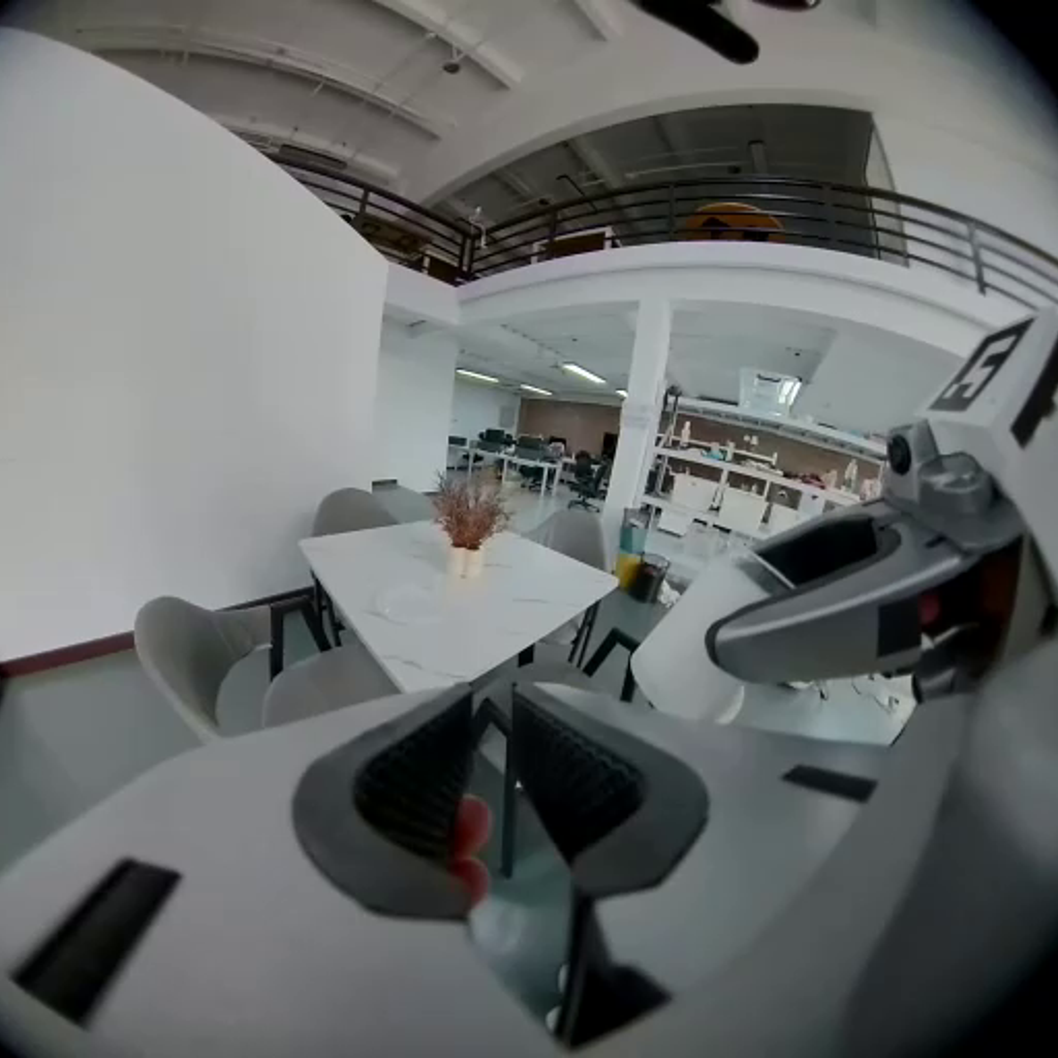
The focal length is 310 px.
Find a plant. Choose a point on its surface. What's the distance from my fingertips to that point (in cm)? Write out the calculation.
Where the fingertips would meet: at (511, 675), depth ≈ 11.0 cm
Plant: at (472, 509), depth ≈ 71.9 cm
Forward = object depth - fingertip depth = 71.9 - 11.0 = 60.9 cm
Right of the fingertips ≈ -4.9 cm
Down from the fingertips ≈ -10.6 cm
Total distance = √(forward² + right² + down²) = √(60.9² + (-4.9)² + (-10.6)²) = 62.0 cm
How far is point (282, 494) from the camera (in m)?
1.50
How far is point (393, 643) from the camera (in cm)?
52.0
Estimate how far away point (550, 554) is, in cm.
101.5
